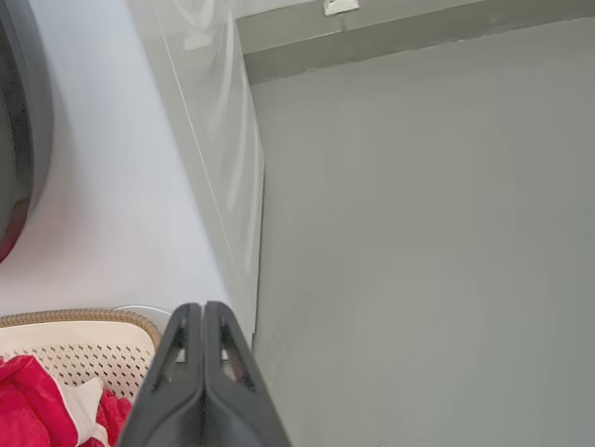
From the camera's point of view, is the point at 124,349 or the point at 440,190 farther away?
The point at 440,190, I'd say.
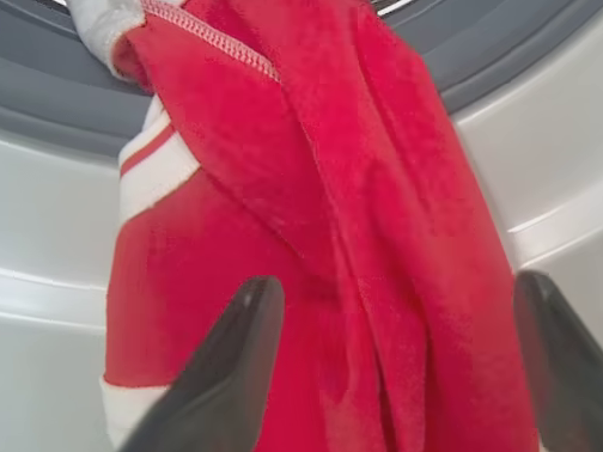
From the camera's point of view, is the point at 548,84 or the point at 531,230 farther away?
The point at 531,230, I'd say.
